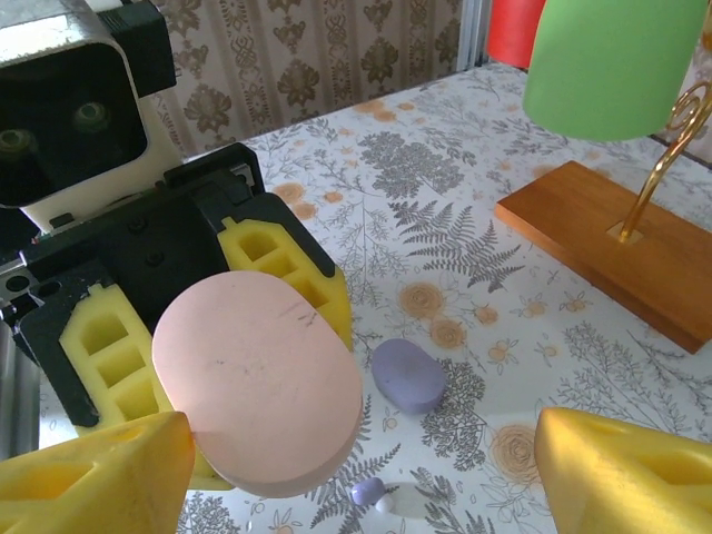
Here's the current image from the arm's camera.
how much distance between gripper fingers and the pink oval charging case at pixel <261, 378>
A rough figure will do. approximately 26 millimeters
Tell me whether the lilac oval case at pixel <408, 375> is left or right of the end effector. right
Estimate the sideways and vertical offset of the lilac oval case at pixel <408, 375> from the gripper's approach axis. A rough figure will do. 36 millimeters right, 132 millimeters down
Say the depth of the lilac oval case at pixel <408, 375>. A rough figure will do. approximately 313 millimeters
